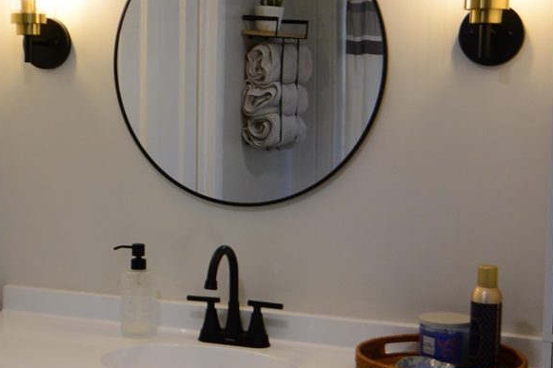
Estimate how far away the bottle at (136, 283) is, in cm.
233.4
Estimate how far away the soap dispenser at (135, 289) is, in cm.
233.4
